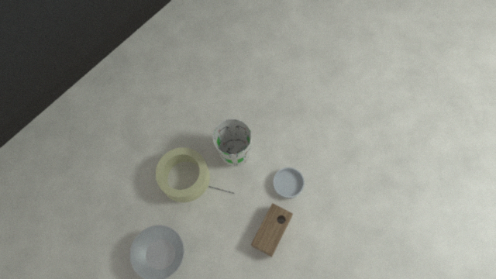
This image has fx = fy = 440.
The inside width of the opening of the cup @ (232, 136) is 7.4 centimeters.
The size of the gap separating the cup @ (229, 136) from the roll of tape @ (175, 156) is 3.3 centimeters.
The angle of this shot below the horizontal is 69°.
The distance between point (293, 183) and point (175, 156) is 25.5 centimeters.
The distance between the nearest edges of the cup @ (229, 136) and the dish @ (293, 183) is 6.9 centimeters.
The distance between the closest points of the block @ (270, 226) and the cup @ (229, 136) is 10.8 centimeters.
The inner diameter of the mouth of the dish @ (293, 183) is 6.0 centimeters.
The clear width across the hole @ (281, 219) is 1.8 centimeters.
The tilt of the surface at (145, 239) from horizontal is 52°.
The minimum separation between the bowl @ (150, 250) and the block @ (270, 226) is 13.0 centimeters.
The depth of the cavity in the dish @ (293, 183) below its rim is 1.5 centimeters.
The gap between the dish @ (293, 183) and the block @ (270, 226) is 2.5 centimeters.
